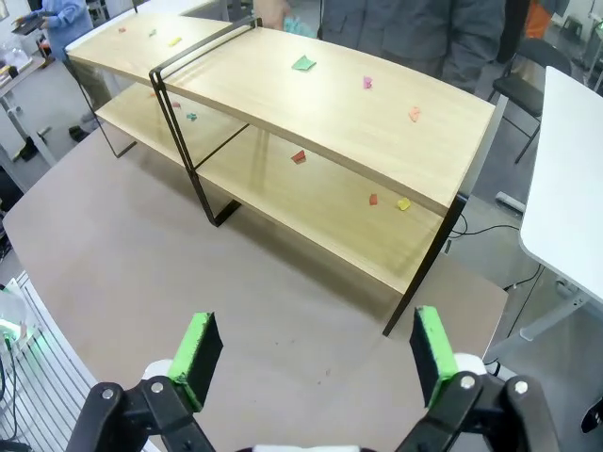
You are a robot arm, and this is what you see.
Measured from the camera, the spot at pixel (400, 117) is 33 centimeters away.
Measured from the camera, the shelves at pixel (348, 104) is 35 centimeters away.
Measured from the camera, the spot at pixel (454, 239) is 169 centimeters away.
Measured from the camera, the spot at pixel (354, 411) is 48 centimeters away.
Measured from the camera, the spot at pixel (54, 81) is 304 centimeters away.
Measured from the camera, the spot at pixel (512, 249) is 164 centimeters away.
